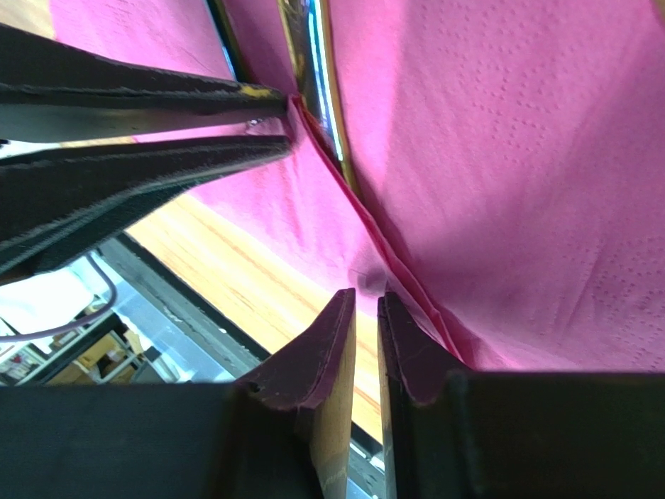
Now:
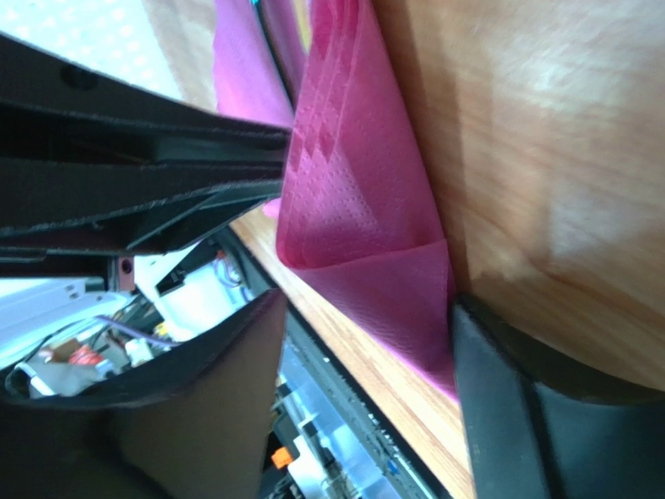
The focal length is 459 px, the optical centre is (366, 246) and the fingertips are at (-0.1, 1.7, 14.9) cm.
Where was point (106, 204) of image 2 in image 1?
out of view
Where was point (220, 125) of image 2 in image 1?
[128, 82]
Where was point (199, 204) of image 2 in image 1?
[99, 215]
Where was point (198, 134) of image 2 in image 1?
[96, 101]
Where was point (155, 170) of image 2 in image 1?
[28, 171]
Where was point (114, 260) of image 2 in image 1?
out of view
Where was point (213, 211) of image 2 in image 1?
[119, 213]
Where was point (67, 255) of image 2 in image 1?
out of view
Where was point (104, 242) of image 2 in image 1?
out of view
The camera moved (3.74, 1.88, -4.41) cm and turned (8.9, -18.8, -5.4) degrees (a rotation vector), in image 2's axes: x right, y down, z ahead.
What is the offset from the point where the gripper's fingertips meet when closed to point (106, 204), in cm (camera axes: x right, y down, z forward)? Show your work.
Same point in image 1: out of view, so can't triangulate
Depth ≈ 13.2 cm
Right of the camera = (x − centre x) × depth ÷ focal length = (106 − 366) × 13.2 ÷ 459 = -7.5 cm
Down from the camera = (y − centre y) × depth ÷ focal length = (204 − 246) × 13.2 ÷ 459 = -1.2 cm
Offset = (right, down, depth) − fingertips = (-7.5, -1.2, 13.2) − (-0.1, 1.7, 14.9) = (-7.4, -2.9, -1.7) cm
Between the fingers? no
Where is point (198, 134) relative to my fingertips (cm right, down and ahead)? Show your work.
Same point in image 1: (96, 101)
Lens distortion: small
Without the rotation = (96, 101) rotated by (-8.9, 18.8, 5.4) degrees = (286, 174)
Parallax in x = 286 − 198 = 88 px
Pixels from centre = 286 − 366 = -80 px
Depth = (focal length × move right − pixels from centre × move ahead) ÷ parallax = (459 × 3.74 − (-80) × (-4.41)) ÷ 88 = (1716.66 − 352.8) ÷ 88 = 1363.86 ÷ 88 = 15.5 cm
Right of the camera = (x − centre x) × depth ÷ focal length = (198 − 366) × 15.5 ÷ 459 = -5.7 cm
Down from the camera = (y − centre y) × depth ÷ focal length = (134 − 246) × 15.5 ÷ 459 = -3.8 cm
Offset = (right, down, depth) − fingertips = (-5.7, -3.8, 15.5) − (-0.1, 1.7, 14.9) = (-5.6, -5.5, 0.6) cm
Between the fingers? no
